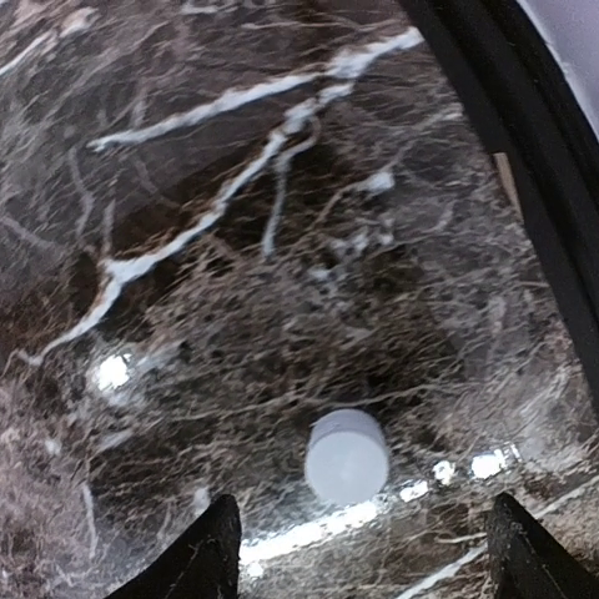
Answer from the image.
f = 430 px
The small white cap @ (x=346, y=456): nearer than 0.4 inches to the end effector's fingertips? no
